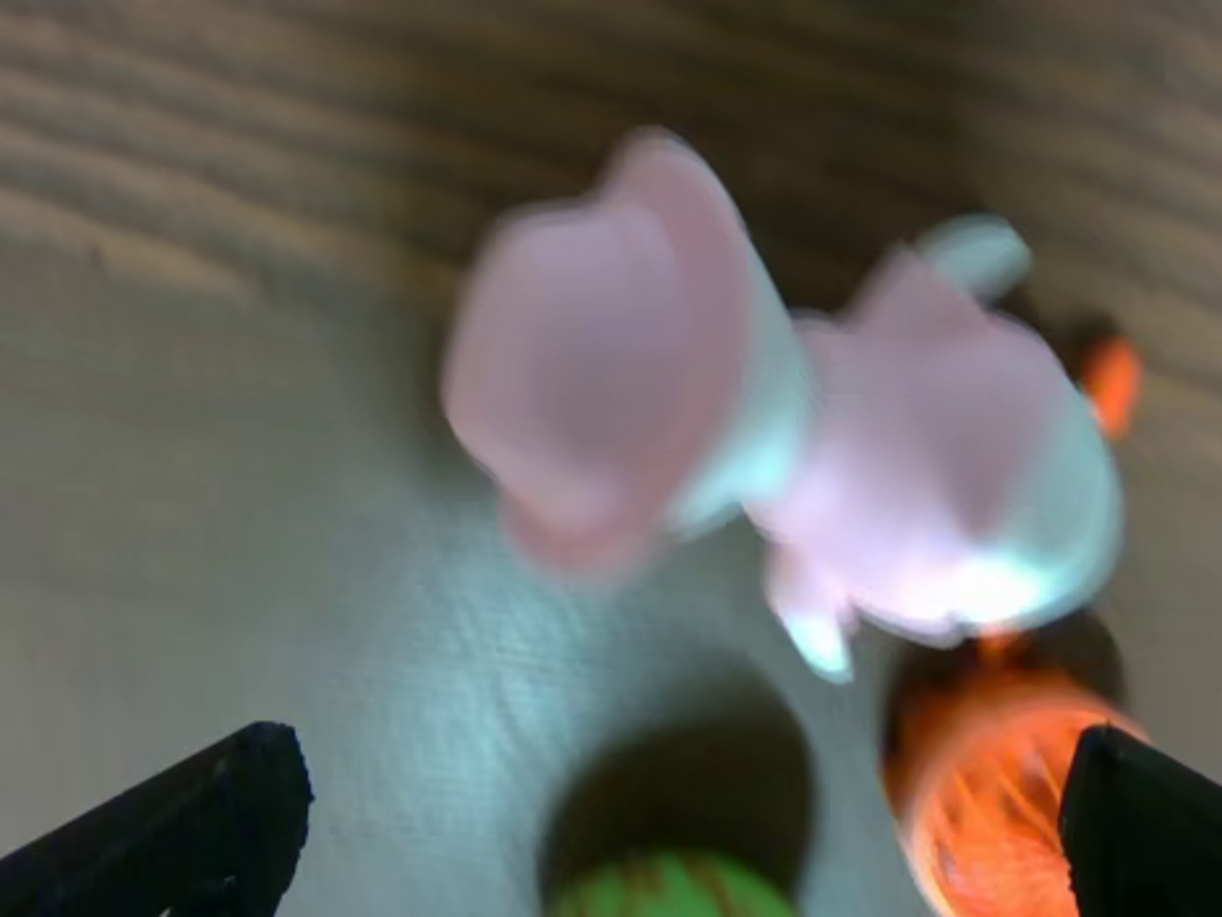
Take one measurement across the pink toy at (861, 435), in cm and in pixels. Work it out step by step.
Physical size ≈ 10.2 cm
Opposite edges: (454, 332), (1117, 500)
Apparent size = √((1117 - 454)² + (500 - 332)²) = 684 px
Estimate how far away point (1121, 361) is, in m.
0.163
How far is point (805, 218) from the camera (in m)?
0.159
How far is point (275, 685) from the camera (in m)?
0.173
